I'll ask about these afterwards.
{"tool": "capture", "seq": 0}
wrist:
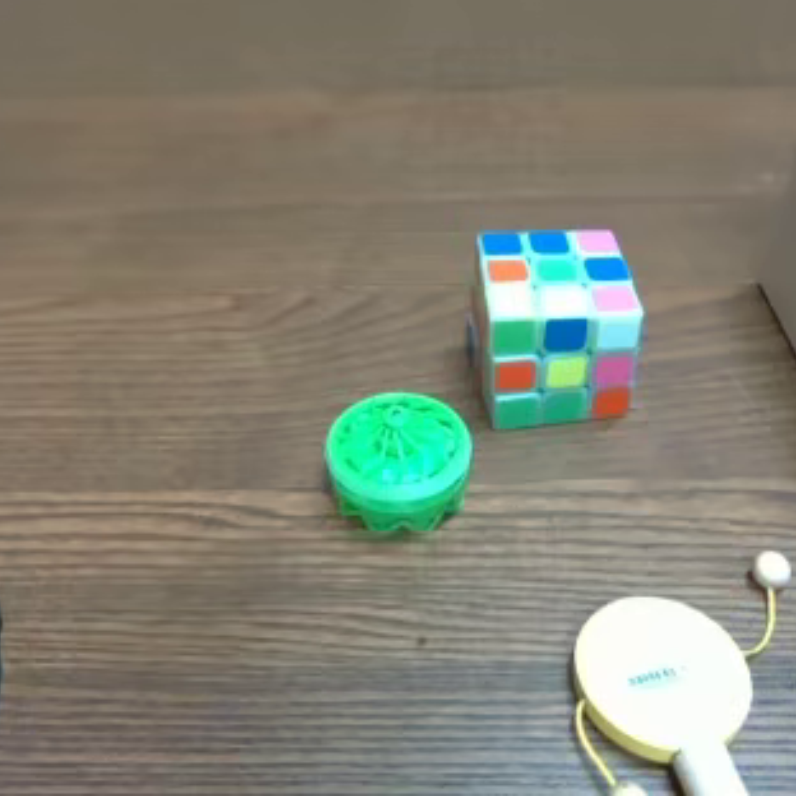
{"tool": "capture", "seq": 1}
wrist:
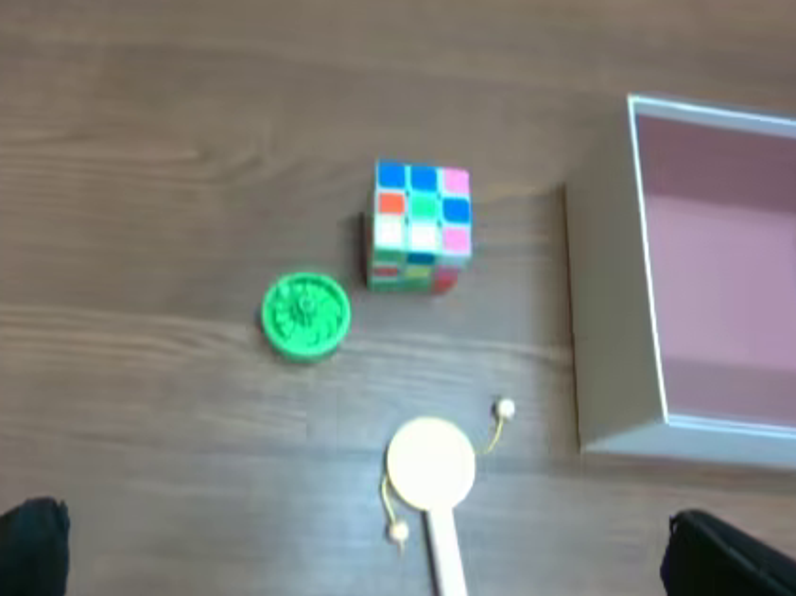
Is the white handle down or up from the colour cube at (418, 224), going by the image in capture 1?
down
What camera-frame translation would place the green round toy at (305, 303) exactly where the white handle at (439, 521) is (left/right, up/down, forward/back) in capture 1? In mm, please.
75 right; 119 down; 22 back
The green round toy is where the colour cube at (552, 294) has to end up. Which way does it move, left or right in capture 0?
left
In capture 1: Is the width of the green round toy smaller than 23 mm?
no
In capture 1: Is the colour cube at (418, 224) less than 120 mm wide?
yes
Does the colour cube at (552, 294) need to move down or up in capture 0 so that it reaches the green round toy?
down
